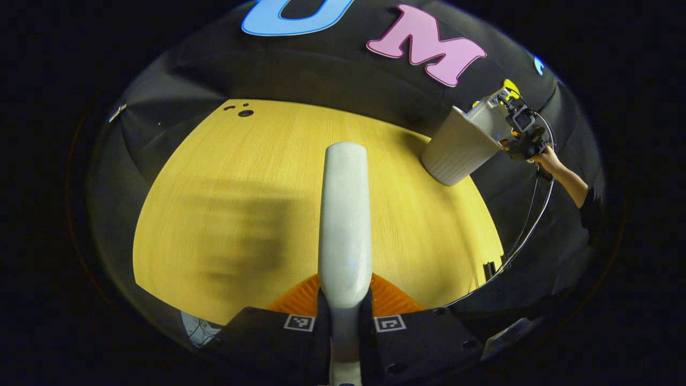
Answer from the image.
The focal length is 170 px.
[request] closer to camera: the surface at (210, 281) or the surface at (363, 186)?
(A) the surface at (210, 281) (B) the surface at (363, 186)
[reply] (B)
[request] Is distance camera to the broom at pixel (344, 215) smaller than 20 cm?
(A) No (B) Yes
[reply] (B)
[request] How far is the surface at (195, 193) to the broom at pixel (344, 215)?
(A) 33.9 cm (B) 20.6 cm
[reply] (A)
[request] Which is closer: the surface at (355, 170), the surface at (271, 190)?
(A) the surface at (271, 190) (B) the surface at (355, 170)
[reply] (B)
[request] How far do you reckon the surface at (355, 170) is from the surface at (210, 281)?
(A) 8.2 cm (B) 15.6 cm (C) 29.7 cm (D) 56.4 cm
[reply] (C)
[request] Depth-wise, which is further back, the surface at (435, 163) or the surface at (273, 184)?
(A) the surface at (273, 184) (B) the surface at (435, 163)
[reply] (B)
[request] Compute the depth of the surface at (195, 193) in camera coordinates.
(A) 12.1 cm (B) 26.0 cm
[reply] (B)
